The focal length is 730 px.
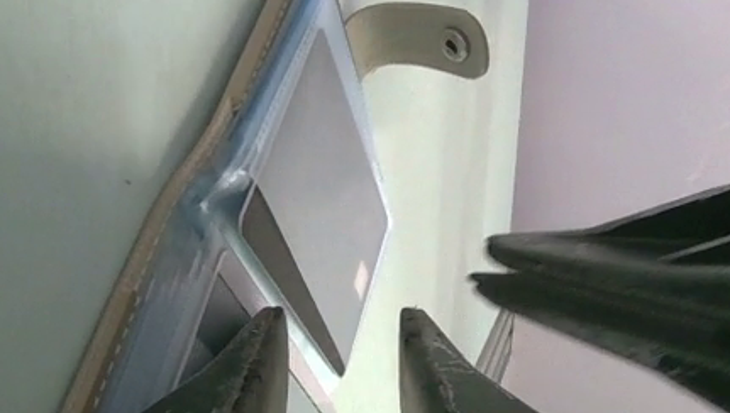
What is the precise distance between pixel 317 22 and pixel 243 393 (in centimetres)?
9.4

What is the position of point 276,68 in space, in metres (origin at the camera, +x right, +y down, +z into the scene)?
(-0.018, -0.028, 0.151)

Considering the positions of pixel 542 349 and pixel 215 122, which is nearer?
pixel 215 122

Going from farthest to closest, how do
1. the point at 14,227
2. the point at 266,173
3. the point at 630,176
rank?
the point at 630,176 → the point at 266,173 → the point at 14,227

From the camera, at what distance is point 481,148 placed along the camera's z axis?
490 mm

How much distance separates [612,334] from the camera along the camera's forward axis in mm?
159

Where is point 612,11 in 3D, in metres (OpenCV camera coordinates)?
(0.231, -0.182, 0.692)

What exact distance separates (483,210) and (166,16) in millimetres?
408

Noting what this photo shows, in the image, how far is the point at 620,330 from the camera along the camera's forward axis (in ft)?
0.517

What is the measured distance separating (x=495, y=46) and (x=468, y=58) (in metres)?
0.306

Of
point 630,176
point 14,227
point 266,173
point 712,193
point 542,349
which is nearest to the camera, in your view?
point 14,227

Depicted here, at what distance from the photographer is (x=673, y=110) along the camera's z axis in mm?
693

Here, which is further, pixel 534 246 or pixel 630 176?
pixel 630 176

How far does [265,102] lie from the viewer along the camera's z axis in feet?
0.480

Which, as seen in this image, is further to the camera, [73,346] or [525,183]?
[525,183]

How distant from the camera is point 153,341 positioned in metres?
0.117

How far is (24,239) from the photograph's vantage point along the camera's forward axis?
10.1cm

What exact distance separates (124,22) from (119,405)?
61 millimetres

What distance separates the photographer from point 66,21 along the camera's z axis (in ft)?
0.345

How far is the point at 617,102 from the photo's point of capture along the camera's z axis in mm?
708

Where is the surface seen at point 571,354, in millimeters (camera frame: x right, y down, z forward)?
(221, 159, 778)

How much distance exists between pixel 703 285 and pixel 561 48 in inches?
23.67

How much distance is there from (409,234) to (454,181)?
9.8 centimetres
